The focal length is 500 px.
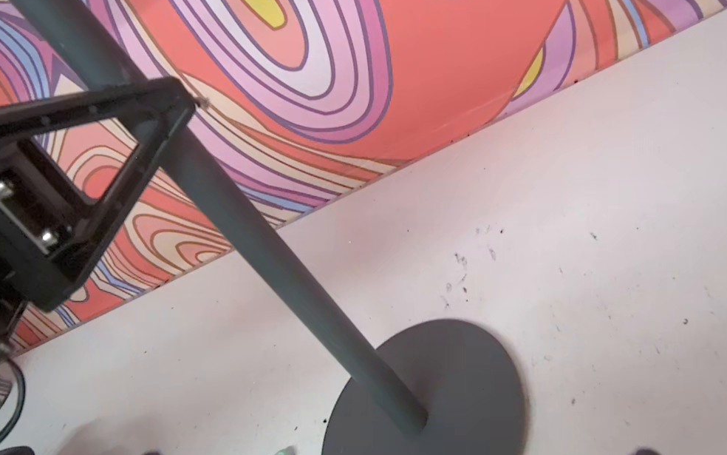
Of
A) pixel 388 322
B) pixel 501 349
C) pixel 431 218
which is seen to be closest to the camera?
pixel 501 349

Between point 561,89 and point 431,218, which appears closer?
point 431,218

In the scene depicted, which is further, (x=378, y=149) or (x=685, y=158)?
(x=378, y=149)

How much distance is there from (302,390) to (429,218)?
0.581ft

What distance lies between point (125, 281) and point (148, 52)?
341 mm

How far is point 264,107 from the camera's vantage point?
55.6 centimetres

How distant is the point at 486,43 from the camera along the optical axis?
482 mm

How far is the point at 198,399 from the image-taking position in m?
0.48

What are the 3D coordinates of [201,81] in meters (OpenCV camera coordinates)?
(-0.175, -0.149, 0.546)

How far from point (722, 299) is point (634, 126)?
0.17m

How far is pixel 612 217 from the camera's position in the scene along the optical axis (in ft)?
1.12

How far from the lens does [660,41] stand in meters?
0.46

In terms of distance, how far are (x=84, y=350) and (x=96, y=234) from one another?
56.1cm

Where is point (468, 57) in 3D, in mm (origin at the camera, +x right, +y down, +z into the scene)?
(108, -163, 493)

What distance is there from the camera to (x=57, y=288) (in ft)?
0.66

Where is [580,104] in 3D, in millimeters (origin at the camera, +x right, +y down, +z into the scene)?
(201, -106, 439)

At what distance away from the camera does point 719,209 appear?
0.983 ft

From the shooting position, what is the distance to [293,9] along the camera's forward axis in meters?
0.49

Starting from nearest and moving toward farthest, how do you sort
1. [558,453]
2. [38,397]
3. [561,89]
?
1. [558,453]
2. [561,89]
3. [38,397]

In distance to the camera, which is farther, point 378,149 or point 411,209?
point 378,149

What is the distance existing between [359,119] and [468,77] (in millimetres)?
127

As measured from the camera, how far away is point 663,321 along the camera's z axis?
27.6cm

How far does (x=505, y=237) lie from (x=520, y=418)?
14.2 centimetres
